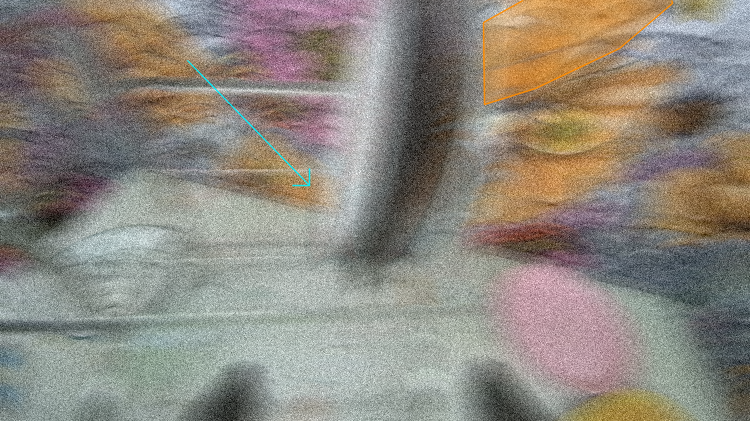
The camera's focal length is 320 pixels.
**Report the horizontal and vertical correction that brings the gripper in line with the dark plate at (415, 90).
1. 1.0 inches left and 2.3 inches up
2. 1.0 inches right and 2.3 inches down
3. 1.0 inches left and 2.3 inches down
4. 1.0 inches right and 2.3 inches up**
4. 1.0 inches right and 2.3 inches up

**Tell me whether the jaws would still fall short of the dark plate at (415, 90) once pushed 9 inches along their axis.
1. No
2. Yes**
1. No

